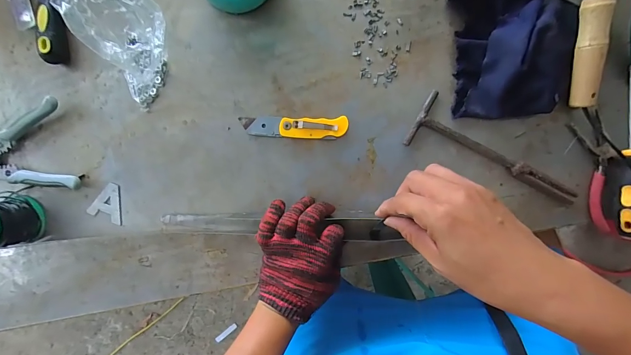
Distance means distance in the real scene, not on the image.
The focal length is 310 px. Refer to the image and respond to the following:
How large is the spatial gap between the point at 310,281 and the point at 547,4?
0.443 metres

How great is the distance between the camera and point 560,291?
21.4 cm

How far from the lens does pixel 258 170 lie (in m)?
0.431

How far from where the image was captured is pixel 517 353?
39.9 cm

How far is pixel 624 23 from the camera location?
38.4 cm

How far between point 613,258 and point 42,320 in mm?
1660

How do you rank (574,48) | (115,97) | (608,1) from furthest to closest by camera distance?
(115,97), (574,48), (608,1)

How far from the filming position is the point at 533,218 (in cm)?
41.8

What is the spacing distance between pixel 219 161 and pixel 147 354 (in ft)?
3.986

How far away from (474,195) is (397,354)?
10.83 inches

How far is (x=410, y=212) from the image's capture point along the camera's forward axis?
26.3 cm

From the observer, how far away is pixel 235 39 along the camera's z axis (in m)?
0.427

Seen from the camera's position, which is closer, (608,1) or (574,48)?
(608,1)

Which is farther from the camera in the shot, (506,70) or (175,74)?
(175,74)

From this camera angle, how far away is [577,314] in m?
0.209

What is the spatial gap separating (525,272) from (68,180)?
0.542m

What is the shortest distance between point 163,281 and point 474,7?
55.2 cm

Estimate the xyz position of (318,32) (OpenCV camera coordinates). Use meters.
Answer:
(0.004, -0.195, 0.418)

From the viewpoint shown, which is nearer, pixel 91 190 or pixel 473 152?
pixel 473 152

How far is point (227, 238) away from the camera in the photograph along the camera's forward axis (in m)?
0.437

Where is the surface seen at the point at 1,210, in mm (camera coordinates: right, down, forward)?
(-409, 43, 408)

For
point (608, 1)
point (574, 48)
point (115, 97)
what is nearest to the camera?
point (608, 1)

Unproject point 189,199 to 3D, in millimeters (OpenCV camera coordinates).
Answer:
(-177, 30, 436)
